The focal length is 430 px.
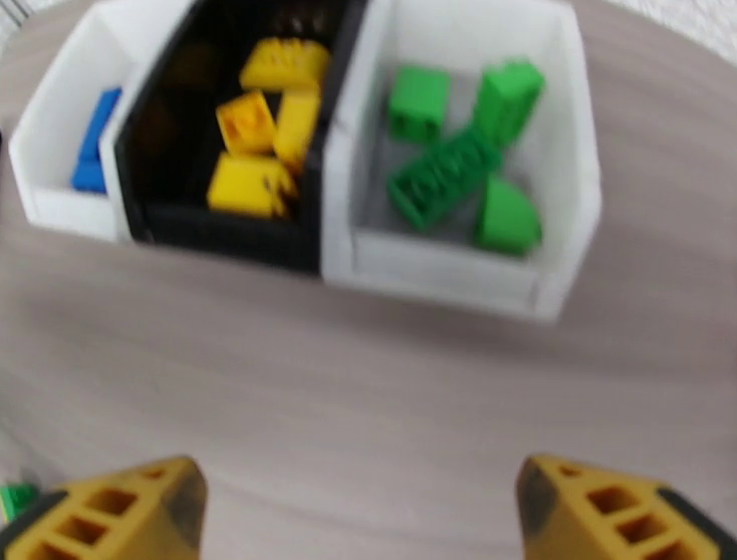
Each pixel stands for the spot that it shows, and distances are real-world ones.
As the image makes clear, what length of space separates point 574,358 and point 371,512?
0.473ft

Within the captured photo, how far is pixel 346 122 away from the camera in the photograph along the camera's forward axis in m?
0.174

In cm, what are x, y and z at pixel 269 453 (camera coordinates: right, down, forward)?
(-5.6, 9.7, 21.7)

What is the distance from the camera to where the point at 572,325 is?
0.222m

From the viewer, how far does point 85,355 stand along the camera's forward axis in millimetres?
238

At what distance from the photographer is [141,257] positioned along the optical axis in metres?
0.251

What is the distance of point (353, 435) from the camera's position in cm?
21.7

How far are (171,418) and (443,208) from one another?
7.97 inches

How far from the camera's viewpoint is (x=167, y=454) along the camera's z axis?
220 millimetres

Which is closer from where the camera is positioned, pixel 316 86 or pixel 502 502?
pixel 502 502

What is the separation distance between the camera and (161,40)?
20.2 cm

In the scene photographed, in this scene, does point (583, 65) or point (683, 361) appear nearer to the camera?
point (583, 65)

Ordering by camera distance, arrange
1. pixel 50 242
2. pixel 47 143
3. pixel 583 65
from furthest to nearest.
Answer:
pixel 50 242
pixel 47 143
pixel 583 65

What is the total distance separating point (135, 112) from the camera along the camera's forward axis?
0.614 feet

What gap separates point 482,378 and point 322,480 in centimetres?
10.4

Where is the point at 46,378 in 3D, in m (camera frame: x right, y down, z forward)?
(-0.244, 0.076, 0.236)

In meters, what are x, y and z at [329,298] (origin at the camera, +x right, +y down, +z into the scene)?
(-0.022, 0.010, 0.236)

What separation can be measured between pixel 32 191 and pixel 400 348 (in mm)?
283

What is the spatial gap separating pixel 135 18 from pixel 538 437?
40.8 cm

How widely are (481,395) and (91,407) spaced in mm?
253

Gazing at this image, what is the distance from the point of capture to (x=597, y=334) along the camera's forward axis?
21.9 cm

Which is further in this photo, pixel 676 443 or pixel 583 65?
pixel 676 443

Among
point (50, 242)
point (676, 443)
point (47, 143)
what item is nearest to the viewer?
point (676, 443)
